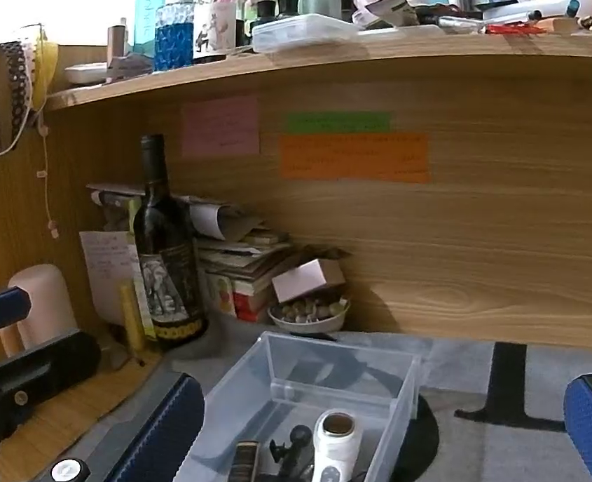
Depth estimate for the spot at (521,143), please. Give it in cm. 44.8 cm
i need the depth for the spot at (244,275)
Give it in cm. 54.4 cm
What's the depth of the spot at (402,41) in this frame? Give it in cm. 28.2 cm
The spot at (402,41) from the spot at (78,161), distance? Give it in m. 0.493 m
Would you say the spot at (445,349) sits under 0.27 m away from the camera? No
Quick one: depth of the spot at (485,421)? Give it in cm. 36.8 cm
